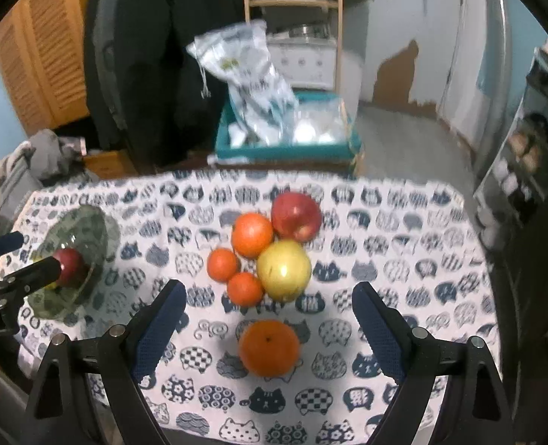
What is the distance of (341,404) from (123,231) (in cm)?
42.4

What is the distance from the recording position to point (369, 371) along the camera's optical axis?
0.22 meters

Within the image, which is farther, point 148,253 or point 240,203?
point 240,203

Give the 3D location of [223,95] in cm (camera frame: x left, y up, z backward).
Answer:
(14.5, 37.1, -59.3)

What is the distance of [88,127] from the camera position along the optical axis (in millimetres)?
776

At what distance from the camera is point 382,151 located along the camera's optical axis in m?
1.09

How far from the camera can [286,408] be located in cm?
19.0

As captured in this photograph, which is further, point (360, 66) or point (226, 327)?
point (360, 66)

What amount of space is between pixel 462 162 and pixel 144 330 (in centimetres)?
163.3

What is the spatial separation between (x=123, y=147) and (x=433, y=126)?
190.6cm

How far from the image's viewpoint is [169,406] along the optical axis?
0.18 m

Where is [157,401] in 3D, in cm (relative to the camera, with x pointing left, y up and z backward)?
(13.4, -21.0, -18.4)

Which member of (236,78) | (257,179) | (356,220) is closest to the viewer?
(356,220)

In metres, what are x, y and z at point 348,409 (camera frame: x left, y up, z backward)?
(-0.084, -0.208, -0.184)

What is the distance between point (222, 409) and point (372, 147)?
49.05 inches

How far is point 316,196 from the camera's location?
1.241ft

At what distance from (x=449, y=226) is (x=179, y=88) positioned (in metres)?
0.75

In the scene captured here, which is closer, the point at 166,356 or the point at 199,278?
the point at 166,356

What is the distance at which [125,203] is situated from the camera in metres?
0.39

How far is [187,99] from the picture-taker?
22.88 inches

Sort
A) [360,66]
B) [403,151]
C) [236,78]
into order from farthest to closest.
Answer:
[403,151], [360,66], [236,78]

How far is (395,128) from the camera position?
1242mm

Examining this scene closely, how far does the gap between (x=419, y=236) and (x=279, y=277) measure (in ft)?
0.82
